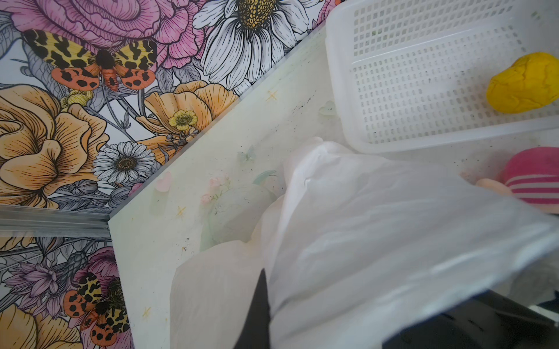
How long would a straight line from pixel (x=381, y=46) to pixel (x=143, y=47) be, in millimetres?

Approximately 438 millimetres

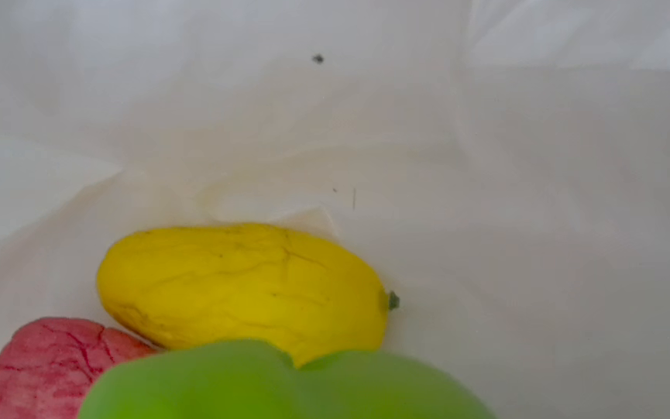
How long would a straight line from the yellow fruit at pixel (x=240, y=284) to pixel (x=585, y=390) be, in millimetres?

Approximately 117 millimetres

